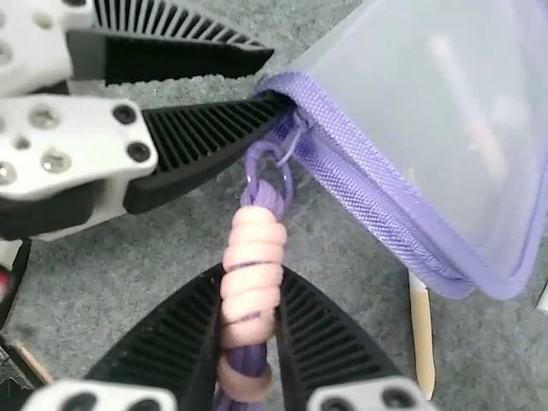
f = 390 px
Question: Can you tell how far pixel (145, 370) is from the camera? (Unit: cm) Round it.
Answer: ~8 centimetres

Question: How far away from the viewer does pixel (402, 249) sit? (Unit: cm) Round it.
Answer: ~15 centimetres

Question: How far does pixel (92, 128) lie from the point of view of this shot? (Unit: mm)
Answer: ~92 millimetres

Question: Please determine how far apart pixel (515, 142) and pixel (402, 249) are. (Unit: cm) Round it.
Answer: ~16 centimetres

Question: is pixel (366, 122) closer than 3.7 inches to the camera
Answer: no

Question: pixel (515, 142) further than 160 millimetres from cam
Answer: yes

